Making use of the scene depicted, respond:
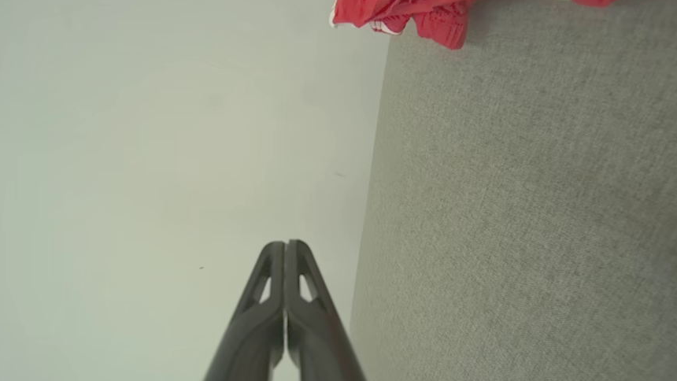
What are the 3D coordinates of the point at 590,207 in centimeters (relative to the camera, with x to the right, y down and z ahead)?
(10.6, 0.7, 17.1)

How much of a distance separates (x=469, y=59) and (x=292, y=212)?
427 millimetres

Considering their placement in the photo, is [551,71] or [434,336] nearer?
[551,71]

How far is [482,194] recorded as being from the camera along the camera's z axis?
0.244m

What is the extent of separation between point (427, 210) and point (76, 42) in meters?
0.531

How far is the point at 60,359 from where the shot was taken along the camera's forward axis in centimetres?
62.2

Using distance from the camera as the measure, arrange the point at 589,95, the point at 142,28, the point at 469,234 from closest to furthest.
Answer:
the point at 589,95 < the point at 469,234 < the point at 142,28

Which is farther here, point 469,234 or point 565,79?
point 469,234

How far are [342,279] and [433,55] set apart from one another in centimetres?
45.4

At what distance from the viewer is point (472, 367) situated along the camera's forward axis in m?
0.235

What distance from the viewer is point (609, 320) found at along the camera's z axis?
6.17 inches

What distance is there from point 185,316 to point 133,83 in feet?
1.318

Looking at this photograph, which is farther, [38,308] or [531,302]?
[38,308]

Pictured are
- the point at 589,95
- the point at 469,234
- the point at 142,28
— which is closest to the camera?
the point at 589,95

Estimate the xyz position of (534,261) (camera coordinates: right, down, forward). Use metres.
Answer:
(0.097, 0.036, 0.197)

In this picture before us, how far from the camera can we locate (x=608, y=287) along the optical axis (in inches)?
6.26

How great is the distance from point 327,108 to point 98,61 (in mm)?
338

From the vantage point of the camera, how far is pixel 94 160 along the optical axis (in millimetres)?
571

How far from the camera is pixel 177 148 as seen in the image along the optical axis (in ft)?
1.940

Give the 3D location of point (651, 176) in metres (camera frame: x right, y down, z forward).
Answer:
(0.113, -0.005, 0.149)

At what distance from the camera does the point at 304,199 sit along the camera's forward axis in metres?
0.649

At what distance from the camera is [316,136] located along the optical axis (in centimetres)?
62.4

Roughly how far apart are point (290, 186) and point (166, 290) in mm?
291
